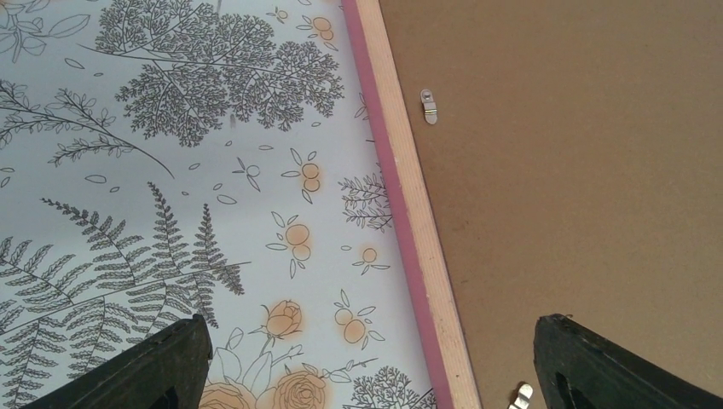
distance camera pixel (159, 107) 19.0 cm
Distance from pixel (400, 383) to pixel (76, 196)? 18.9 cm
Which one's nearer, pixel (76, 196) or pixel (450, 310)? pixel (76, 196)
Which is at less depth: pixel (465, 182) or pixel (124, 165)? pixel (124, 165)
